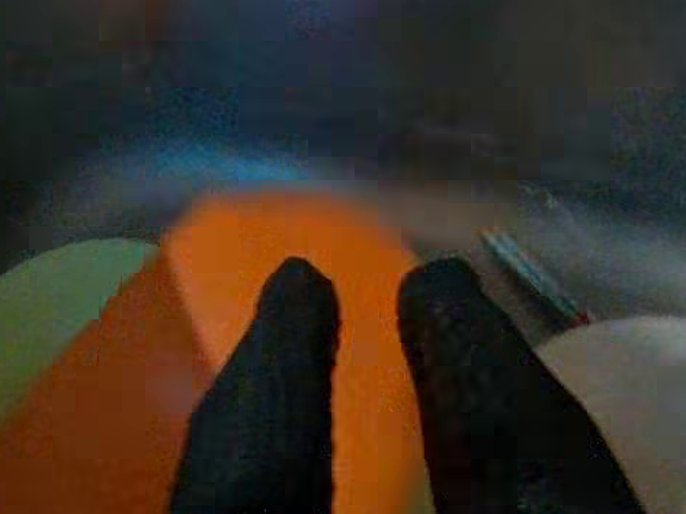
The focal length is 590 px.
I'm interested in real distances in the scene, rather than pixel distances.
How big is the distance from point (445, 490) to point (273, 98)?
27.7cm

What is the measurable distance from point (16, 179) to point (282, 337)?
0.837 feet

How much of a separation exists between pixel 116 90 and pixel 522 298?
0.808ft

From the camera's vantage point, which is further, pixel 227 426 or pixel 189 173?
pixel 189 173

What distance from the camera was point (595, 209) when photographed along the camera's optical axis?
0.327 meters

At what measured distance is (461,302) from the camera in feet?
0.267

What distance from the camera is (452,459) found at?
6.6 cm

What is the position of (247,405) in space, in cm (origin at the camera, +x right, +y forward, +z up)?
(-1.1, 6.4, -1.7)

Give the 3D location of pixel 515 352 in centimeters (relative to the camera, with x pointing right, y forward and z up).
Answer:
(2.1, 7.2, -1.2)

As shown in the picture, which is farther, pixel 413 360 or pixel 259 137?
pixel 259 137

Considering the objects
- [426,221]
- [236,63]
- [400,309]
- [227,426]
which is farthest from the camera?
[426,221]

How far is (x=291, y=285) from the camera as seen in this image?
0.089 metres

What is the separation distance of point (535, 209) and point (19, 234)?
0.278 meters

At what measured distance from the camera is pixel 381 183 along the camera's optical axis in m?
0.343

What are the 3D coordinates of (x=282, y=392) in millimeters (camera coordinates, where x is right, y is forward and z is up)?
(-7, 66, -16)

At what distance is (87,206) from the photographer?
303mm

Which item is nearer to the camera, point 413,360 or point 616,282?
point 413,360

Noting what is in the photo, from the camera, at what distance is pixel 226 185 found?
335 millimetres

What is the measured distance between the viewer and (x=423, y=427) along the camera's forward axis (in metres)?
0.073

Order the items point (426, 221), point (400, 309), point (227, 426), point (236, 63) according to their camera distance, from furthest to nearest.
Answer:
point (426, 221)
point (236, 63)
point (400, 309)
point (227, 426)

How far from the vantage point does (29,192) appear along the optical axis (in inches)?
11.13

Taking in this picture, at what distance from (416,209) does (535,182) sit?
2.73 inches

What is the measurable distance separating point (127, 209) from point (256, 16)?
124 millimetres
